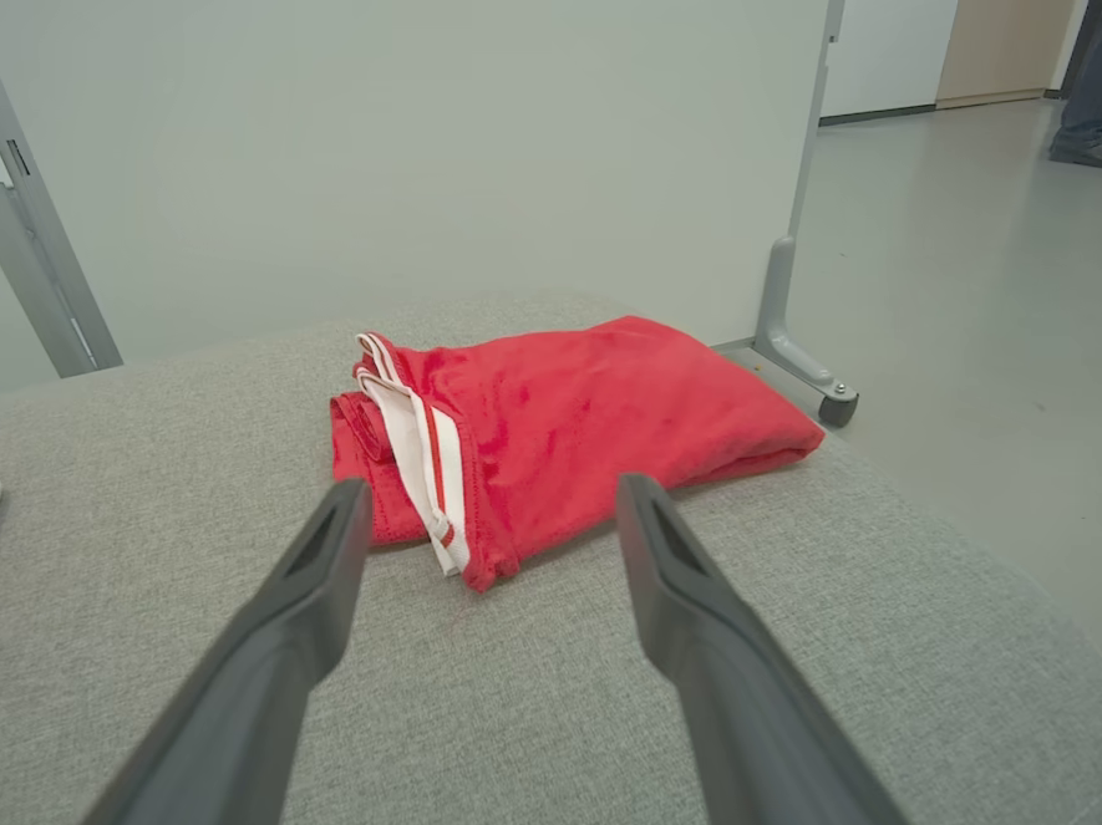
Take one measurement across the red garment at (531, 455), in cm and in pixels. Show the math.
Physical span ≈ 23.3 cm
Edges: (334, 468), (822, 437)
Apparent span = sqrt((822 - 334)^2 + (468 - 437)^2) = 489 px
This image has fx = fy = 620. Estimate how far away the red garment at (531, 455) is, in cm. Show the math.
Distance = focal length * physical span / apparent span = 620 * 23.3 / 489 = 29.5 cm
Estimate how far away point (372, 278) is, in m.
0.799
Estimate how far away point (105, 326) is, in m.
0.738
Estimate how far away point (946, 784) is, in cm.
17.6
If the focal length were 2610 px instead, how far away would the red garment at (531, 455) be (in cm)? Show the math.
Distance = focal length * physical span / apparent span = 2610 * 23.3 / 489 = 124.4 cm
